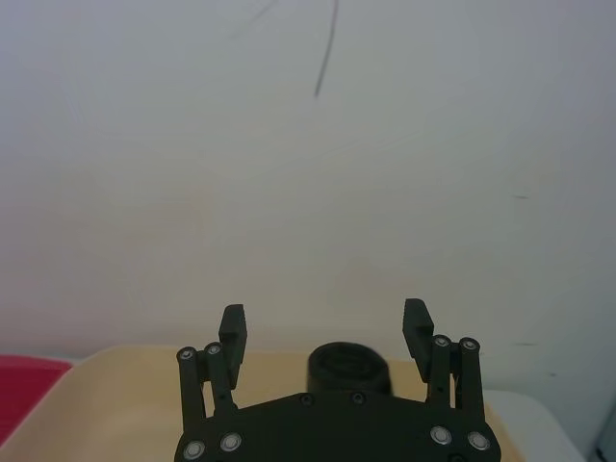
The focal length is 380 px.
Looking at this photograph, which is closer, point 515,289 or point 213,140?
point 213,140

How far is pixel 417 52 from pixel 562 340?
355 millimetres

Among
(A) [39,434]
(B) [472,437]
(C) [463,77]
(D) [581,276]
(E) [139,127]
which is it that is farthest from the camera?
(D) [581,276]

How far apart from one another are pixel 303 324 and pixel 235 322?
0.901 ft

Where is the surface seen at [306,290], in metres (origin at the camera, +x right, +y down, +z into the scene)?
(-0.003, 0.064, 0.411)

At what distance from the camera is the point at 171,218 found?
1.250 ft

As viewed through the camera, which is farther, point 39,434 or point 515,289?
point 515,289

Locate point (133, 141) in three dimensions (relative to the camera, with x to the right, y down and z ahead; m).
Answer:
(-0.165, -0.084, 0.352)

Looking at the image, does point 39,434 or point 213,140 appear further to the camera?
point 213,140

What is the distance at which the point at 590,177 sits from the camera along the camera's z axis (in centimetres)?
35.0

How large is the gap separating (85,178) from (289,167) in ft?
0.652

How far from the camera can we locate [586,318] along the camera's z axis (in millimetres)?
412

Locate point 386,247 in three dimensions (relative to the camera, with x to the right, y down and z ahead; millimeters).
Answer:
(79, 17, 390)

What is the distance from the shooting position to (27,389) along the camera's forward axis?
326 millimetres

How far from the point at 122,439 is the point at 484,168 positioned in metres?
0.412

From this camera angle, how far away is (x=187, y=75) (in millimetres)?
331

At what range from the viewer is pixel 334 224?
38.3 centimetres

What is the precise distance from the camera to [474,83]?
12.69 inches

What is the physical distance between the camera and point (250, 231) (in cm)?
38.7

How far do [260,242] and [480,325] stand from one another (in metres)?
0.261

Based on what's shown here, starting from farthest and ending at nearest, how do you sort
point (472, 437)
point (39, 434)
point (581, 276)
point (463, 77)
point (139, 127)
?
point (581, 276), point (139, 127), point (463, 77), point (39, 434), point (472, 437)

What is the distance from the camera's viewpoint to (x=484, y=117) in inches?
13.13

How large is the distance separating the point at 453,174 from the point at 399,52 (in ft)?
0.397
